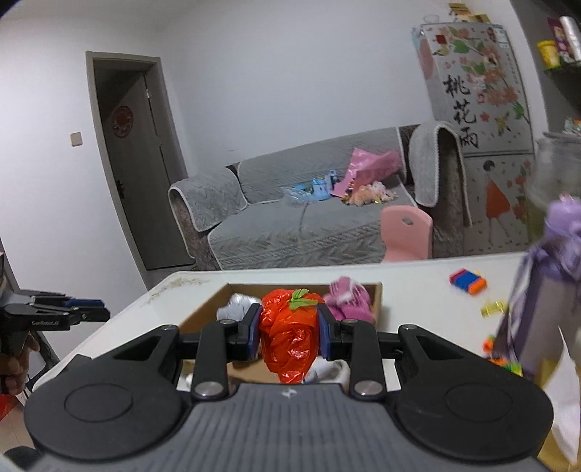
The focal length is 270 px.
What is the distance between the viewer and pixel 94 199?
53.61 inches

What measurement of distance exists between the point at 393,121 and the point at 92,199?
196.3 cm

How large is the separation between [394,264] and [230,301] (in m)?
0.351

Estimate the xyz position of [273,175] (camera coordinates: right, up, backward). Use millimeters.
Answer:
(-100, 499, -1806)

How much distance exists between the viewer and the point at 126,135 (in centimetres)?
205.0

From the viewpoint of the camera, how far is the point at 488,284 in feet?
1.263

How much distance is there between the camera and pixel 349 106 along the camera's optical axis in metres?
1.572

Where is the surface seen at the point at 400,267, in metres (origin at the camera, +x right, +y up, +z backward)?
(0.236, -0.038, -0.540)

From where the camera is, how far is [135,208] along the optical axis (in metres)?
2.351

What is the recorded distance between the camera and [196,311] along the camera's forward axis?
477 millimetres

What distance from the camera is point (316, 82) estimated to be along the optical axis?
1580 millimetres

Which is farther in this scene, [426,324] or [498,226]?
[498,226]

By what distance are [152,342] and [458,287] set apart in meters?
0.479

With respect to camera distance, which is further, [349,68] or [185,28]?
[185,28]

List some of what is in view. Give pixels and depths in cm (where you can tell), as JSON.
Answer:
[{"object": "green tie", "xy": [301, 302]}, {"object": "box", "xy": [203, 309], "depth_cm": 49.2}]

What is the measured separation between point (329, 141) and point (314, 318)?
1.687 metres

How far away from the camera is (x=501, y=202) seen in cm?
104.2

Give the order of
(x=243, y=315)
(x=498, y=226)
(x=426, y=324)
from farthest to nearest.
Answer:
(x=498, y=226) → (x=243, y=315) → (x=426, y=324)
